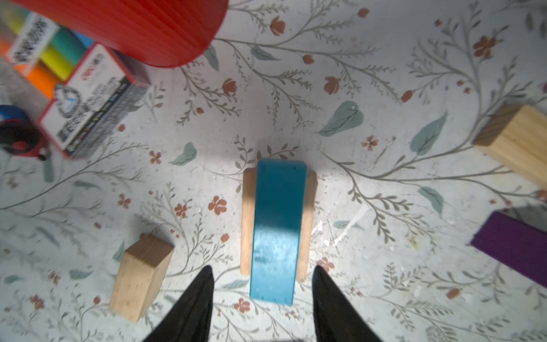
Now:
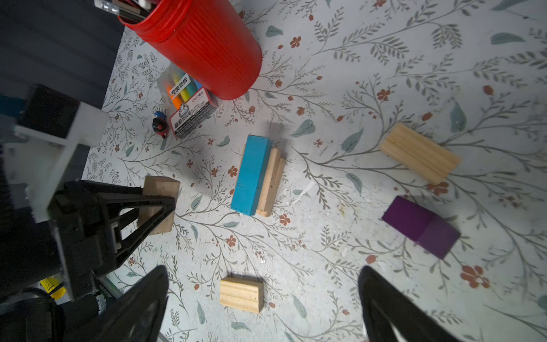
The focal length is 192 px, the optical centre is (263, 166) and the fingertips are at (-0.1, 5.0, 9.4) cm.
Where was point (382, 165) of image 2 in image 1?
[475, 170]
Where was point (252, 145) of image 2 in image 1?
[273, 182]
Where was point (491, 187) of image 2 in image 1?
out of view
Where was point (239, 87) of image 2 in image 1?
[189, 39]
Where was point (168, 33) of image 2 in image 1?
out of view
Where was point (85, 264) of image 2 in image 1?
out of view
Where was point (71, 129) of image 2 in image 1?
out of view
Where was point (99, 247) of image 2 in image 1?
out of view
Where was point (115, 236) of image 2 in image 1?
out of view
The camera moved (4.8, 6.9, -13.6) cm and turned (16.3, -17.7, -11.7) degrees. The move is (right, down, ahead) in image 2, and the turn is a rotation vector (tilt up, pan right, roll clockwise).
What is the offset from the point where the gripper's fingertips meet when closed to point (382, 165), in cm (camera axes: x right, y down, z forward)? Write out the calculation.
Same point in image 1: (475, 170)
Lens distortion: small
With the camera's turn undone = (475, 170) rotated by (-16.3, 17.7, 11.7) degrees = (716, 339)
Parallax in x = 716 - 382 = 334 px
Pixels from centre = 716 - 263 = 453 px
Depth = (focal length * move right - pixels from centre * move ahead) / parallax = (192 * 4.8 - 453 * (-13.6)) / 334 = (921.6 - (-6160.8)) / 334 = 7082.4 / 334 = 21.2 cm
Right of the camera = (x - centre x) * depth / focal length = (382 - 263) * 21.2 / 192 = 13.1 cm
Down from the camera = (y - centre y) * depth / focal length = (165 - 166) * 21.2 / 192 = -0.1 cm
From the fingertips = (right, down, depth) - fingertips = (13.1, -0.1, 21.2) - (-0.1, 5.0, 9.4) = (13.2, -5.1, 11.8) cm
If I closed now, would that point be between the fingertips? no
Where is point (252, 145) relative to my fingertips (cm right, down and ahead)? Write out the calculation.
Same point in image 1: (273, 182)
Lens distortion: small
With the camera's turn undone = (273, 182) rotated by (-16.3, 17.7, 11.7) degrees = (328, 252)
Parallax in y = 252 - 145 = 107 px
Pixels from centre = 252 - 166 = 86 px
Depth = (focal length * move down - pixels from centre * move ahead) / parallax = (192 * 6.9 - 86 * (-13.6)) / 107 = (1324.8 - (-1169.6)) / 107 = 2494.4 / 107 = 23.3 cm
Right of the camera = (x - centre x) * depth / focal length = (252 - 263) * 23.3 / 192 = -1.3 cm
Down from the camera = (y - centre y) * depth / focal length = (145 - 166) * 23.3 / 192 = -2.5 cm
From the fingertips = (right, down, depth) - fingertips = (-1.3, -2.5, 23.3) - (-0.1, 5.0, 9.4) = (-1.2, -7.5, 13.9) cm
If I closed now, would that point be between the fingertips? no
